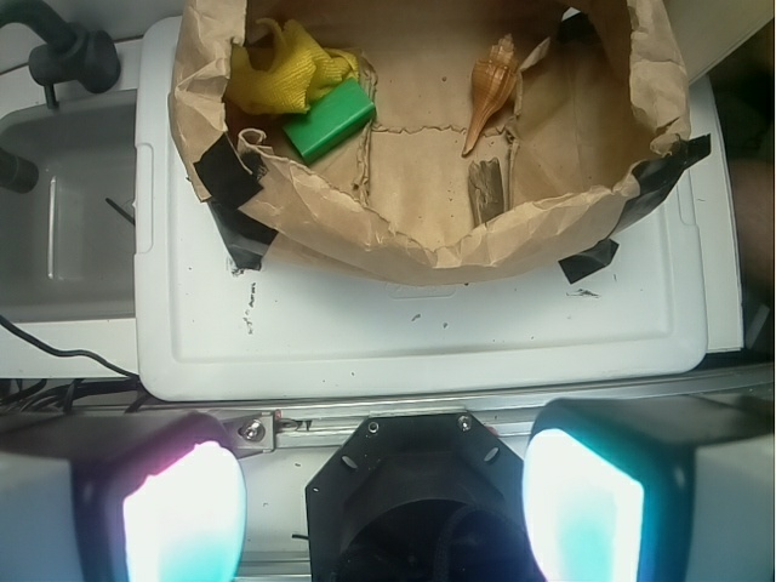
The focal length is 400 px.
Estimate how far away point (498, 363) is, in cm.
28.0
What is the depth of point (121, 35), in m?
0.311
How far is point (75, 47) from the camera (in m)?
0.274
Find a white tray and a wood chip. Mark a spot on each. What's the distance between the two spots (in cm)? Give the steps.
White tray: at (426, 340), depth ≈ 28.2 cm
Wood chip: at (488, 192), depth ≈ 27.4 cm
Difference across the image ≈ 11.1 cm
Depth difference = 28.2 - 27.4 = 0.8 cm
Total distance = √(difference across the image² + depth difference²) = √(11.1² + 0.8²) = 11.1 cm
